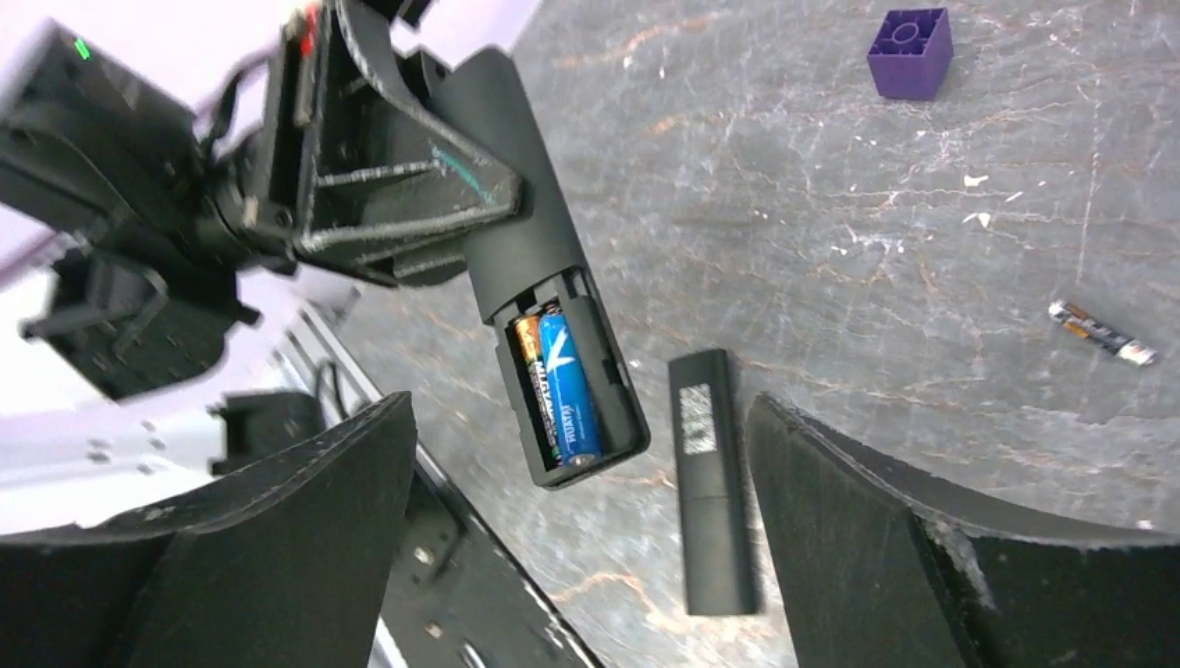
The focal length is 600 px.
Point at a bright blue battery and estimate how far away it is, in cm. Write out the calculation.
Position in the image: (579, 446)
Opposite edges: (555, 313), (583, 466)
Span in pixels = sqrt((583 - 555)^2 + (466 - 313)^2) = 156 px
Real span ≈ 4.3 cm
Distance = focal length * real span / span in pixels = 600 * 4.3 / 156 = 16.5 cm
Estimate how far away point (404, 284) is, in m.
0.242
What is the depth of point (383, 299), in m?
0.630
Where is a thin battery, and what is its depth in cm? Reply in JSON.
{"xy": [1091, 330], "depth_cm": 27.1}
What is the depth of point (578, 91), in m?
0.562
